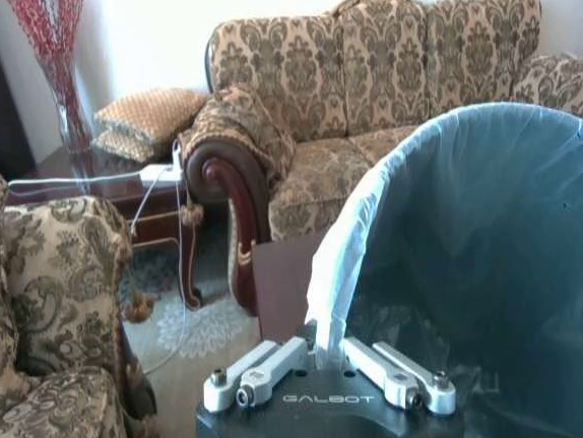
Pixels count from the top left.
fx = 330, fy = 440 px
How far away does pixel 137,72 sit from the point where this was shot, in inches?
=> 79.5 in, roughly.
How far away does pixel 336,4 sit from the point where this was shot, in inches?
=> 81.7 in, roughly.
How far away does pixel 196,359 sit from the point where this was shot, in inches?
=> 55.6 in, roughly.
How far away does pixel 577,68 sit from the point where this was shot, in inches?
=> 68.8 in, roughly.
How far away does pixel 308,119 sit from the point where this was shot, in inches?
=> 74.3 in, roughly.
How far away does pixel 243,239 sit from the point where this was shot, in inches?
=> 57.6 in, roughly.
